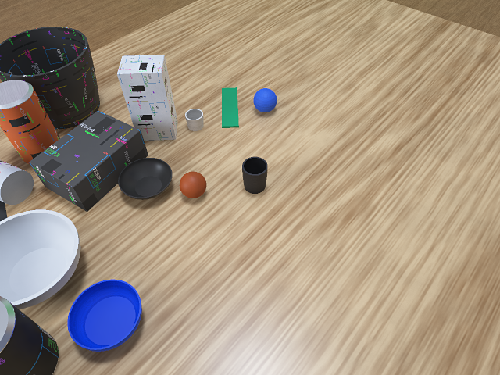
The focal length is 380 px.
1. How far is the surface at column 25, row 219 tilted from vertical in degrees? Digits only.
11
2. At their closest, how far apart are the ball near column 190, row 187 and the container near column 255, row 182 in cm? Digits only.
5.5
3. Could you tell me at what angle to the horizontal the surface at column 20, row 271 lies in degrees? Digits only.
0
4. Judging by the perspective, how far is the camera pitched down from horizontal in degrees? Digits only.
51
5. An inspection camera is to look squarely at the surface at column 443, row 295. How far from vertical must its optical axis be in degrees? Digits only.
0
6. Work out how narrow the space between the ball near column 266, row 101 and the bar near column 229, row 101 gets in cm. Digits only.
3.1
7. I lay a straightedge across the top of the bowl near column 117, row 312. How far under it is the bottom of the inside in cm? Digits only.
2.3
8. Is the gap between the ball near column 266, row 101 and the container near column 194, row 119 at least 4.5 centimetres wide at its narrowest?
yes
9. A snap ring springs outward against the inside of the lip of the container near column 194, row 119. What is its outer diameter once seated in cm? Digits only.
2.7
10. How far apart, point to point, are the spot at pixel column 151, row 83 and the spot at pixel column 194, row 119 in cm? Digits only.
12.8
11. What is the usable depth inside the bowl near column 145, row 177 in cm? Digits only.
2.1
